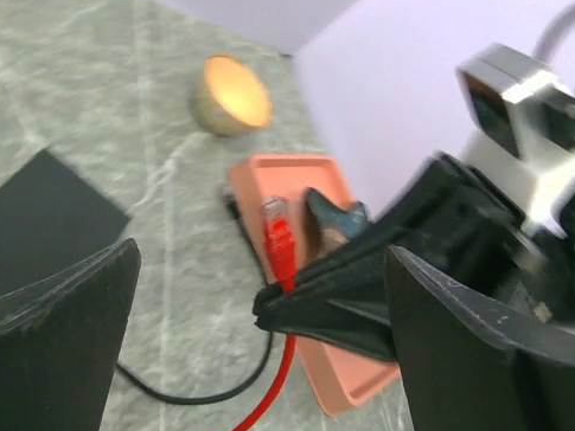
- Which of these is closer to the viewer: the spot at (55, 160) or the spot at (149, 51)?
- the spot at (55, 160)
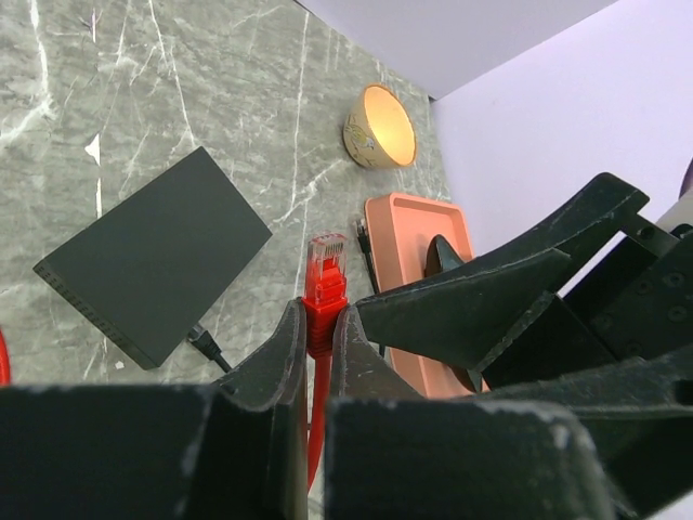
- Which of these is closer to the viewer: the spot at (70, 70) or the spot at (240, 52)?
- the spot at (70, 70)
